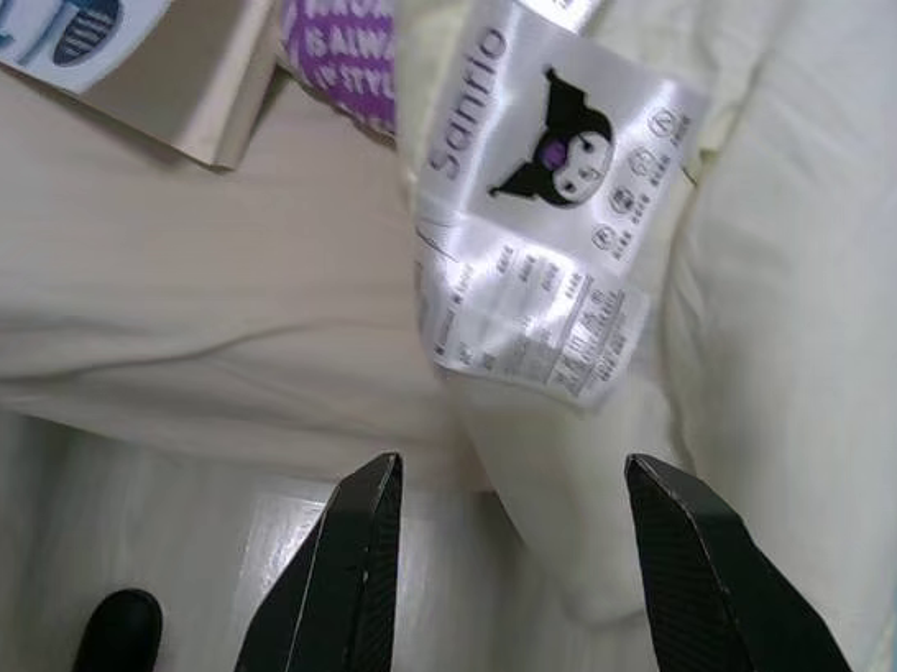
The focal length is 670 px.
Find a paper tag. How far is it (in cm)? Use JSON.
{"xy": [561, 138], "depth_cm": 21.1}
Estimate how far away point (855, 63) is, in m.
0.19
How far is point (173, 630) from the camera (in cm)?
65.3
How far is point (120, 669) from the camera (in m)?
0.62
